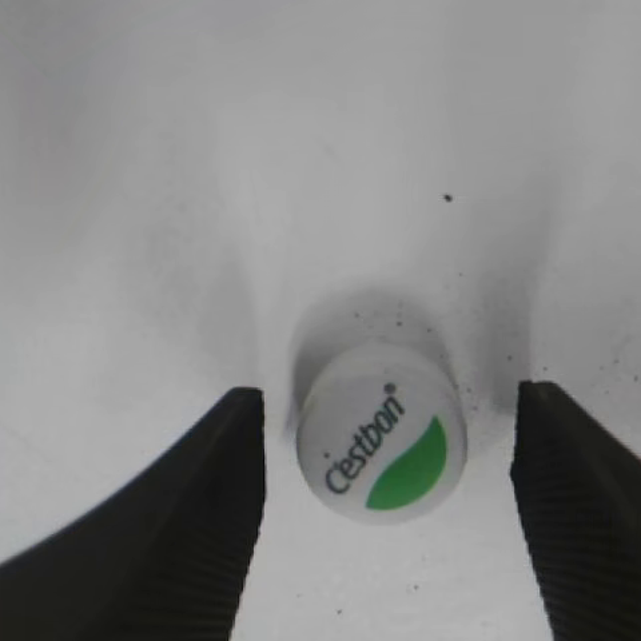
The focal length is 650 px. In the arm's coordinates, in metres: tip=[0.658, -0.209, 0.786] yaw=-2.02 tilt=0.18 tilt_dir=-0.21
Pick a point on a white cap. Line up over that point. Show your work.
White cap: pixel (383, 448)
Where the gripper would land: (392, 433)
Error right in the picture ~ -0.002 m
Error up in the picture ~ 0.001 m
Picture right, in the arm's axes = (cos(yaw), sin(yaw)) = (cos(-2.02), sin(-2.02)) = (-0.434, -0.901)
Picture up, in the arm's axes = (-sin(yaw), cos(yaw)) = (0.901, -0.434)
Move = error right * picture right + error up * picture up = -0.002 * (-0.434, -0.901) + 0.001 * (0.901, -0.434) = (0.002, 0.001) m
New position = tip + move = (0.658, -0.209) + (0.002, 0.001) = (0.660, -0.208) m
Length of the move = sqrt(0.002**2 + 0.001**2) = 0.002 m
Lined up already (within 0.02 m)? 0.002 < 0.02, so yes
